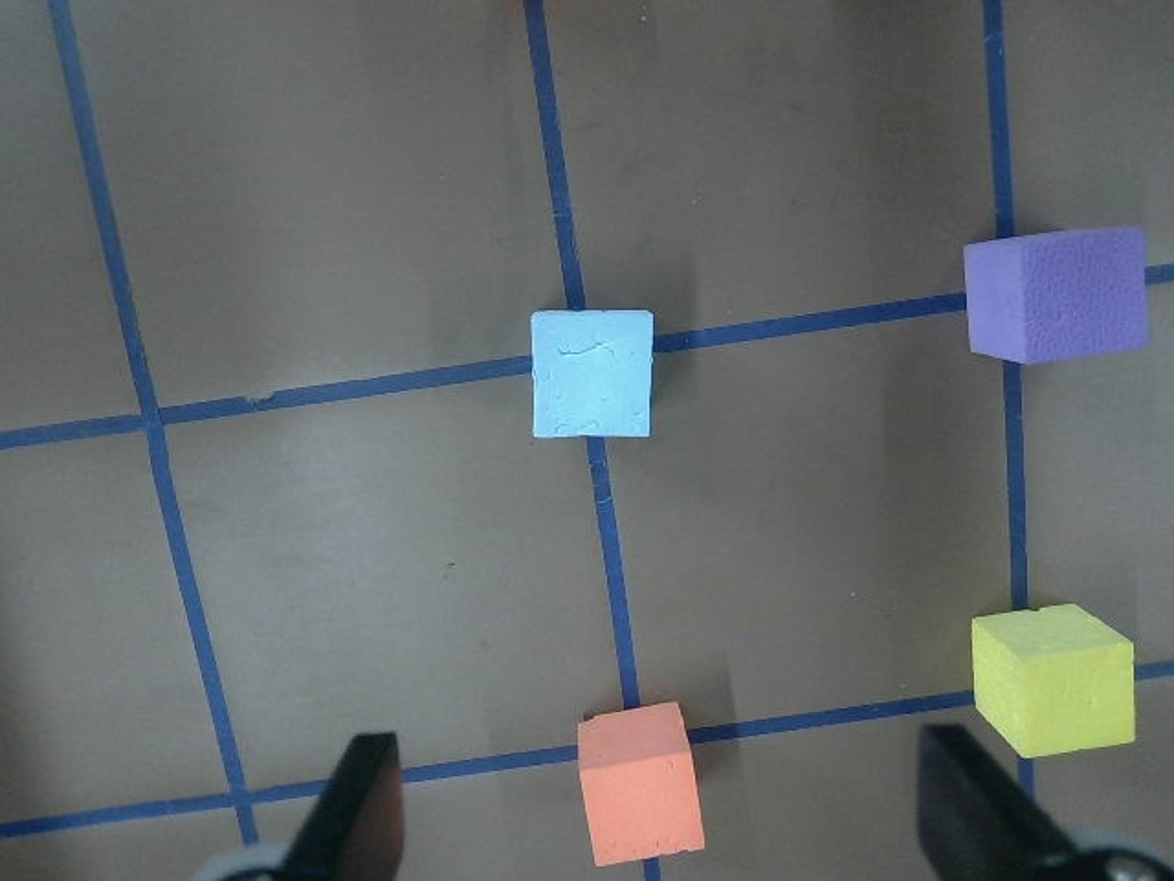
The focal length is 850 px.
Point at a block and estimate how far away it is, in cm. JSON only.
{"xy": [1053, 669], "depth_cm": 44.9}
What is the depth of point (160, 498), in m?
0.483
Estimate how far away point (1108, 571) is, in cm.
50.2
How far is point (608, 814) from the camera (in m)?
0.459
